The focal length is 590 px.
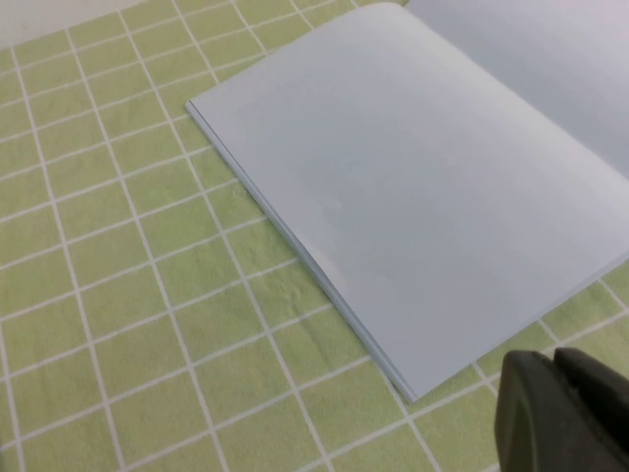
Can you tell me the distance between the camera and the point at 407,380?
31.4 cm

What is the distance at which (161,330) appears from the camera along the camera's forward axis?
33.9 cm

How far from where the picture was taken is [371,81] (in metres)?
0.453

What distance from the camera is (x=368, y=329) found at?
0.332m

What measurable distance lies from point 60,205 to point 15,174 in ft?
0.153

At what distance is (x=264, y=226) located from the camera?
380 millimetres

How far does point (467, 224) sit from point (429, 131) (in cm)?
8.4

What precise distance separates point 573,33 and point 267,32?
0.248 metres

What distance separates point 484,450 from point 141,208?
0.253 meters

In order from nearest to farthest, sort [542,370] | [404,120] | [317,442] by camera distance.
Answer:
[542,370] < [317,442] < [404,120]

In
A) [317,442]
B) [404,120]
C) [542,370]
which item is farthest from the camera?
[404,120]

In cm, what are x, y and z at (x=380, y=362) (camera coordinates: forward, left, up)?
(32.1, -3.8, -6.5)

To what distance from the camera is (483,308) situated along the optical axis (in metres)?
0.337

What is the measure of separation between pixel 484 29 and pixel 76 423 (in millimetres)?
416

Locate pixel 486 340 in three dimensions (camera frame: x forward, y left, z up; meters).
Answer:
(0.326, -0.095, -0.054)

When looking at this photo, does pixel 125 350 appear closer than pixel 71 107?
Yes

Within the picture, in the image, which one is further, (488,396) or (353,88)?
(353,88)

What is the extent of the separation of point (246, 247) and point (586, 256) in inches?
8.03

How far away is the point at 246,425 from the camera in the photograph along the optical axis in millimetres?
304

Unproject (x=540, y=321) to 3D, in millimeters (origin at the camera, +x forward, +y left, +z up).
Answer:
(333, -128, -44)

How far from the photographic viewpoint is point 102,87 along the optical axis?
463 mm

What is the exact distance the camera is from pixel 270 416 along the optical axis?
0.306m
